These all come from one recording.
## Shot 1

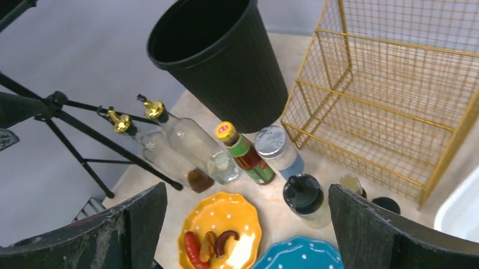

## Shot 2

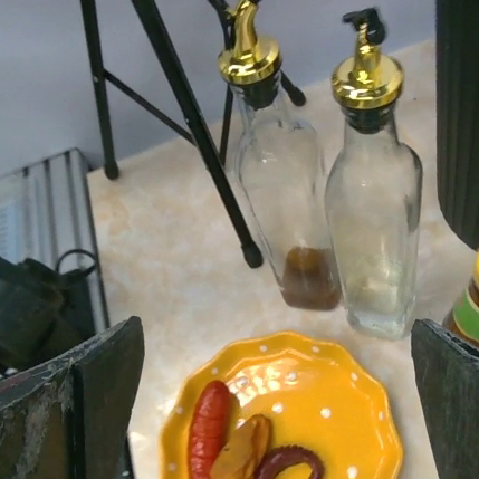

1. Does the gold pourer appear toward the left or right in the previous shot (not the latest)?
left
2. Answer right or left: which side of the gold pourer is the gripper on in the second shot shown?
left
